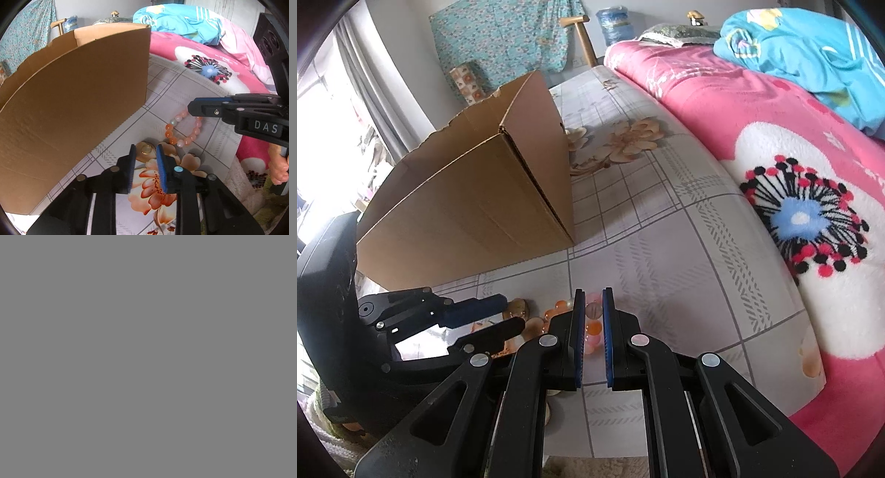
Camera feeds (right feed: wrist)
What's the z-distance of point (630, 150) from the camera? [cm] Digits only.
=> 21.8
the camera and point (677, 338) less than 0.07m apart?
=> No.
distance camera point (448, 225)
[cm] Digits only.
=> 14.0
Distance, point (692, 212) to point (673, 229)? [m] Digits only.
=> 0.019
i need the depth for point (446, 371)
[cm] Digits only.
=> 6.5
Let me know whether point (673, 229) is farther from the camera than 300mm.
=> No.
